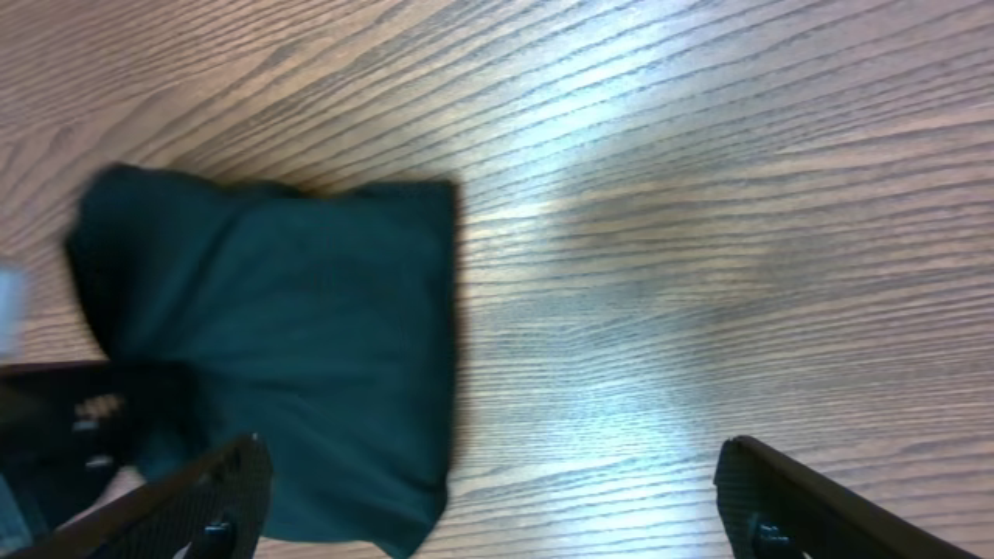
* **gripper lateral delta to the black fabric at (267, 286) (cm; use signs: + is right):** -15
* **gripper advance to level with the black fabric (cm):** 22
